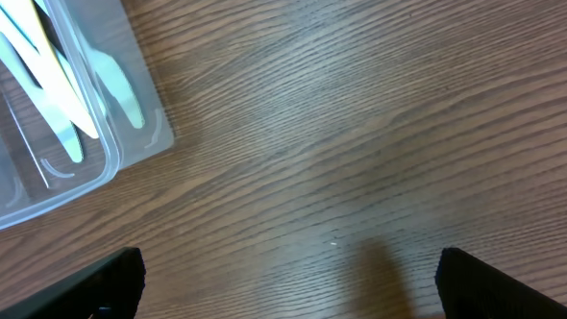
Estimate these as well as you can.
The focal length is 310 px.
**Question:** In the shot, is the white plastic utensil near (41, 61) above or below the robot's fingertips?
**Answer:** In the shot, the white plastic utensil near (41, 61) is above the robot's fingertips.

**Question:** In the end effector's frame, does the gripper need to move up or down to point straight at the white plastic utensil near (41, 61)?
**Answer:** Move up.

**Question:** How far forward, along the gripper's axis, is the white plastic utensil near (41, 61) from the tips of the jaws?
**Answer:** About 22.7cm.

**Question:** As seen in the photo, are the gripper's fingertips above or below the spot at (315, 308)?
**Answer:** The gripper's fingertips appear above the spot at (315, 308) in the photo.

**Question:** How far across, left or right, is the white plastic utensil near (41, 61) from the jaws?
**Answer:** From here, 23.2cm left.

